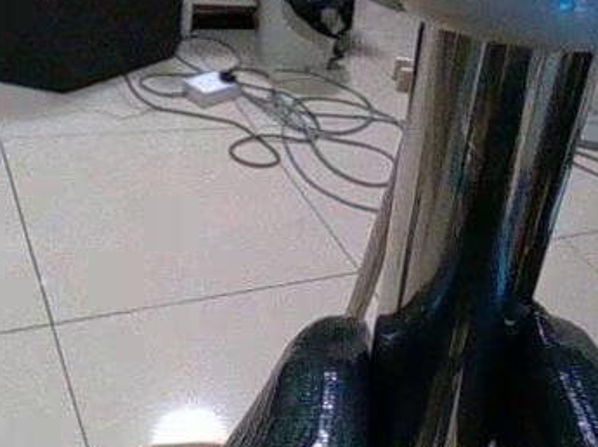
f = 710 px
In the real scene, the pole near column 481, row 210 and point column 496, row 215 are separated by 2 millimetres, point to point.
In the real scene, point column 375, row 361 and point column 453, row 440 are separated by 15 millimetres, point to point.
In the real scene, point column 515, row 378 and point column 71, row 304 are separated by 1038 millimetres, point to point.
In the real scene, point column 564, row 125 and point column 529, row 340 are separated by 26 millimetres, point to point.
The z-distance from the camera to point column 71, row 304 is 1054 millimetres.
